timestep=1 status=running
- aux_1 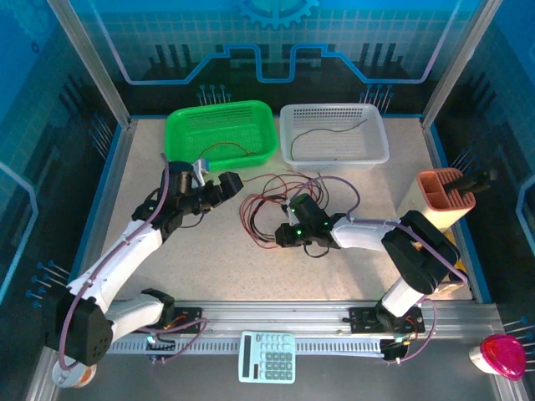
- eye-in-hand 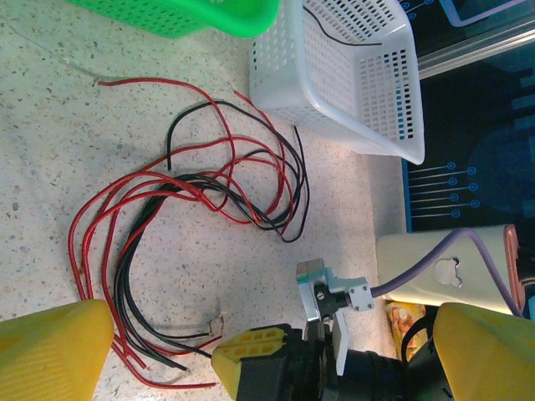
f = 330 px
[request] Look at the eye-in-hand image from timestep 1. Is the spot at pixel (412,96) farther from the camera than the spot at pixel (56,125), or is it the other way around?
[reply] The spot at pixel (412,96).
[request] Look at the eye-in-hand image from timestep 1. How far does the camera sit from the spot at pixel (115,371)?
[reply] Approximately 24.2 centimetres.
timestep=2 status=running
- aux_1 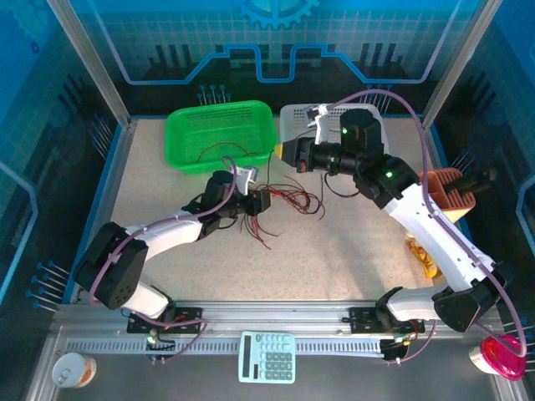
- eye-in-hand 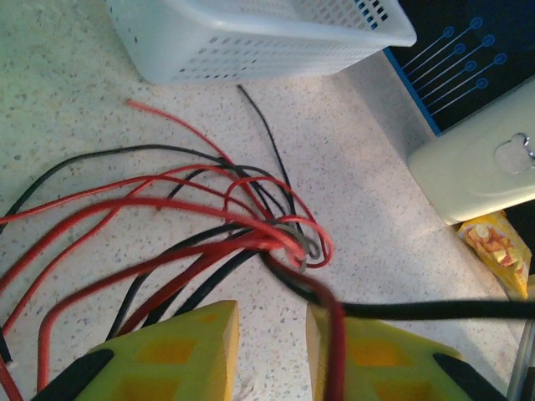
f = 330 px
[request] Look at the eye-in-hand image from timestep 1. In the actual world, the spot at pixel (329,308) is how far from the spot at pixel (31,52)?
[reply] Approximately 28.1 centimetres.
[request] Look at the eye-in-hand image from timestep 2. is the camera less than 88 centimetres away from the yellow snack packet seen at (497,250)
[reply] Yep.
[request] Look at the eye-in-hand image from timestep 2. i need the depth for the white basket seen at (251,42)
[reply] Approximately 22.8 centimetres.
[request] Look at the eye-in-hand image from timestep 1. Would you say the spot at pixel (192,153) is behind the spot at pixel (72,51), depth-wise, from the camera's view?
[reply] Yep.
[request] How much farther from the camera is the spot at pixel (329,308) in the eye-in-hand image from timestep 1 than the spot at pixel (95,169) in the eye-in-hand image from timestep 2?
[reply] 3.3 centimetres.
